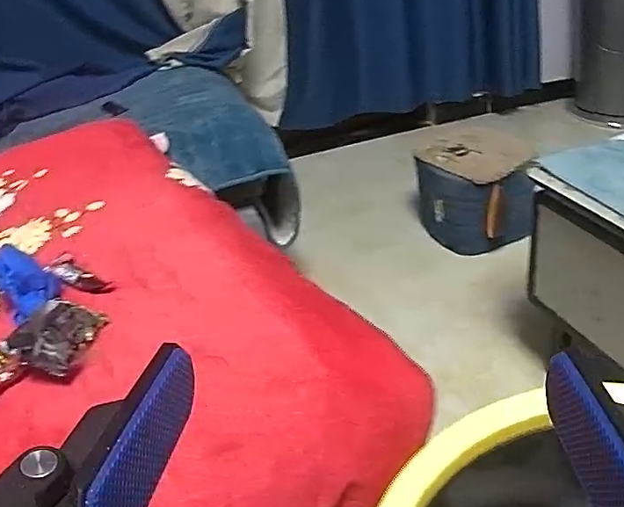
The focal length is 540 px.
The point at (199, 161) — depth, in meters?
1.038
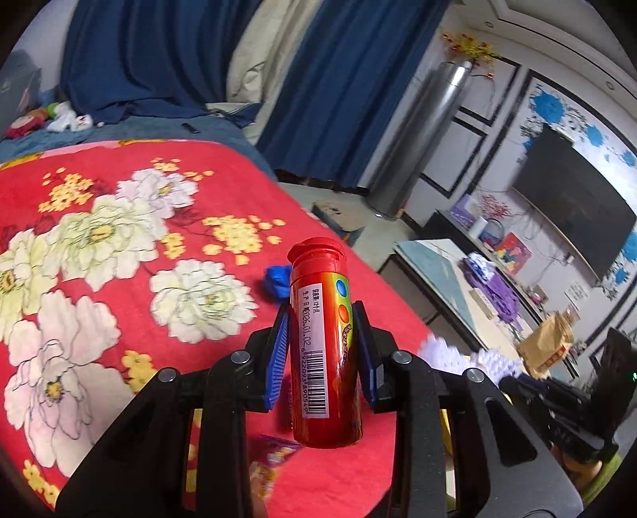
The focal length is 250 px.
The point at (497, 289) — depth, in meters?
0.966
